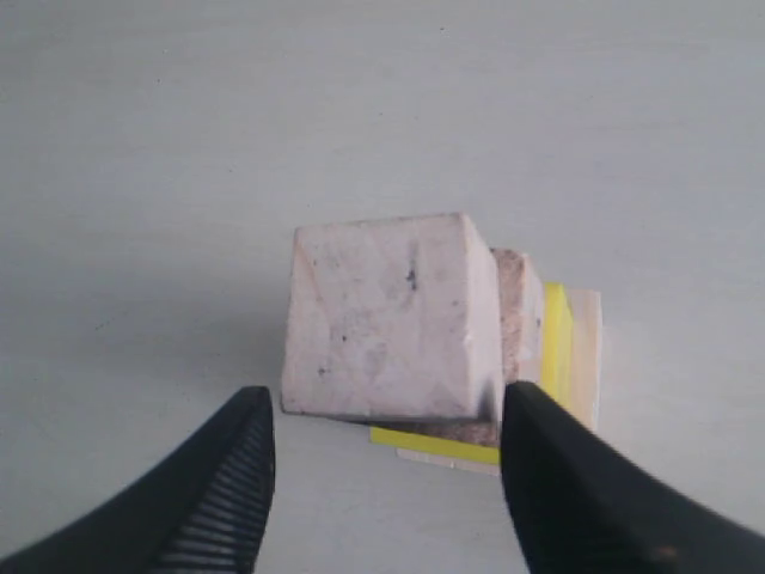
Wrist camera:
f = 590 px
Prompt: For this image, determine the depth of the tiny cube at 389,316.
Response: About 4.7 inches.

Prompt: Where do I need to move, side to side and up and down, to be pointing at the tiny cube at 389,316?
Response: 0.0 inches to the right, 0.9 inches up.

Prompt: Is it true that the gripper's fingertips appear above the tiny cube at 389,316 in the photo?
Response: No.

